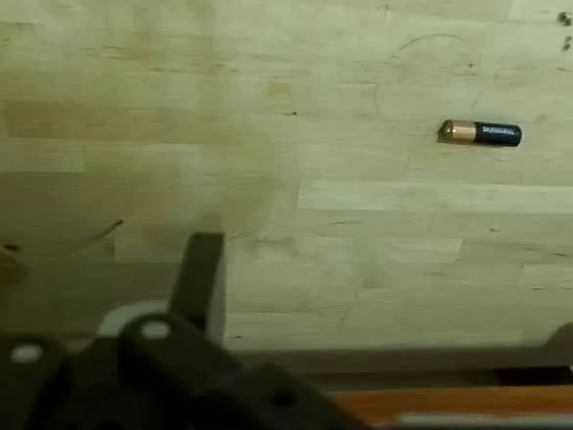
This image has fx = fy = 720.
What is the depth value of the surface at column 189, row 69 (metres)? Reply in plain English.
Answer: Roughly 0.404 meters from the viewpoint.
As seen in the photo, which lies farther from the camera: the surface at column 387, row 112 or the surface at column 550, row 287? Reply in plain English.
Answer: Looks like the surface at column 550, row 287.
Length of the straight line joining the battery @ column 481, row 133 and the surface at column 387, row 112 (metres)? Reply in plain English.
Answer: Somewhere around 0.063 meters.
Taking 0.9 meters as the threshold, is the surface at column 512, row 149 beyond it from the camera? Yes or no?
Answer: No.
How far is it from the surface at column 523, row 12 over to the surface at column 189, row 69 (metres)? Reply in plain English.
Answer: Estimated: 0.196 meters.
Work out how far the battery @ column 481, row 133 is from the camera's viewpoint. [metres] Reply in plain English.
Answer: I'd say 0.454 meters.
